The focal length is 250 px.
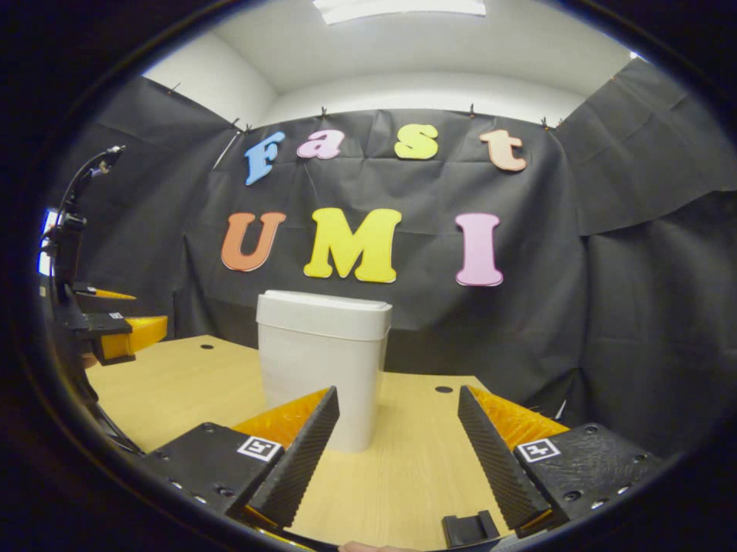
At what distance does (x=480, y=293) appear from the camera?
2.516 ft

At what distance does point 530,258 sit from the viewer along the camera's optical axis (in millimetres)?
737

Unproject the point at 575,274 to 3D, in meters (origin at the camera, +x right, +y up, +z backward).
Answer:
(0.728, 0.013, -0.649)

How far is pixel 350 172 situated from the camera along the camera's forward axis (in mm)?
953

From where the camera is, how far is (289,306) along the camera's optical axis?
0.331m

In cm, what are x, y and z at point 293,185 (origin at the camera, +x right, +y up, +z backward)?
(-34.2, 45.0, -99.3)

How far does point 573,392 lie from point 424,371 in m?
0.621

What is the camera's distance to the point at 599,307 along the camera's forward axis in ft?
1.802

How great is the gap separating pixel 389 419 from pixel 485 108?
1.494 meters

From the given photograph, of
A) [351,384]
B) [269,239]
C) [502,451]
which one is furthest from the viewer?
[269,239]

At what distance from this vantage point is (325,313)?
0.321m

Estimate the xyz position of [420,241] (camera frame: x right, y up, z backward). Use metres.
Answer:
(0.181, 0.142, -0.853)

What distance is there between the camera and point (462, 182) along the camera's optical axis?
0.849 metres

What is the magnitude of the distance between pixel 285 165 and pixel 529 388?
148.2cm

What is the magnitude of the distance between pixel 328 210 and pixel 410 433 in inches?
34.61

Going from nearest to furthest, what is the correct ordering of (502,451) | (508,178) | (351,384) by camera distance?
1. (502,451)
2. (351,384)
3. (508,178)

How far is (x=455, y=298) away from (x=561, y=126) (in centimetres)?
107.0

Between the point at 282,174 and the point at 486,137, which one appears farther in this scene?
the point at 282,174

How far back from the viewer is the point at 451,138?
884 millimetres

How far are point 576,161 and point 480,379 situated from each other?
1.069 metres

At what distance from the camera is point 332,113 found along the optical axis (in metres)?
1.044

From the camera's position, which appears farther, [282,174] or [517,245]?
[282,174]

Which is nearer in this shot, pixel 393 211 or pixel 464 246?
pixel 464 246
